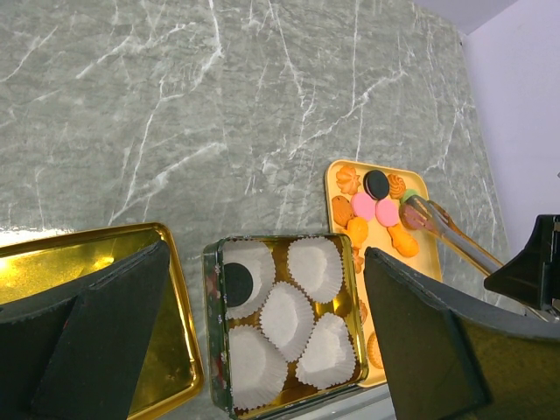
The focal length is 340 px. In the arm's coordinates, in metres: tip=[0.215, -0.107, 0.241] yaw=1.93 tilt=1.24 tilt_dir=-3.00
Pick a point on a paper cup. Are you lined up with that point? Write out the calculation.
Paper cup: pixel (259, 259)
Where the gripper would land if lowered straight down: (149, 287)
Offset right in the picture ≈ 0.112 m
Offset up in the picture ≈ 0.036 m
Picture right, in the arm's axes = (cos(yaw), sin(yaw)) = (cos(1.93), sin(1.93)) = (-0.352, 0.936)
Picture up, in the arm's axes = (-sin(yaw), cos(yaw)) = (-0.936, -0.352)
Move = offset right · picture right + offset up · picture up = 0.112 · (-0.352, 0.936) + 0.036 · (-0.936, -0.352) = (-0.073, 0.092) m
Target = tip + move = (0.215, -0.107) + (-0.073, 0.092) = (0.142, -0.015) m
Length of the move = √((-0.073)² + 0.092²) = 0.117 m
Lined up (within 0.02 m)? 0.117 ≥ 0.02, so no
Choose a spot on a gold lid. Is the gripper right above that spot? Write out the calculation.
Gold lid: pixel (52, 254)
Where the gripper would land if lowered straight down: (149, 287)
Offset right in the picture ≈ -0.087 m
Offset up in the picture ≈ 0.024 m
Picture right, in the arm's axes = (cos(yaw), sin(yaw)) = (cos(1.93), sin(1.93)) = (-0.352, 0.936)
Picture up, in the arm's axes = (-sin(yaw), cos(yaw)) = (-0.936, -0.352)
Move = offset right · picture right + offset up · picture up = -0.087 · (-0.352, 0.936) + 0.024 · (-0.936, -0.352) = (0.008, -0.090) m
Target = tip + move = (0.215, -0.107) + (0.008, -0.090) = (0.223, -0.197) m
Length of the move = √(0.008² + (-0.090)²) = 0.090 m
Lined up (within 0.02 m)? 0.090 ≥ 0.02, so no
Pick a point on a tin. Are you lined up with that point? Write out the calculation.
Tin: pixel (213, 350)
Where the gripper would land if lowered straight down: (149, 287)
Offset right in the picture ≈ 0.064 m
Offset up in the picture ≈ -0.059 m
Picture right, in the arm's axes = (cos(yaw), sin(yaw)) = (cos(1.93), sin(1.93)) = (-0.352, 0.936)
Picture up, in the arm's axes = (-sin(yaw), cos(yaw)) = (-0.936, -0.352)
Move = offset right · picture right + offset up · picture up = 0.064 · (-0.352, 0.936) + (-0.059) · (-0.936, -0.352) = (0.033, 0.081) m
Target = tip + move = (0.215, -0.107) + (0.033, 0.081) = (0.248, -0.026) m
Length of the move = √(0.033² + 0.081²) = 0.087 m
Lined up (within 0.02 m)? 0.087 ≥ 0.02, so no
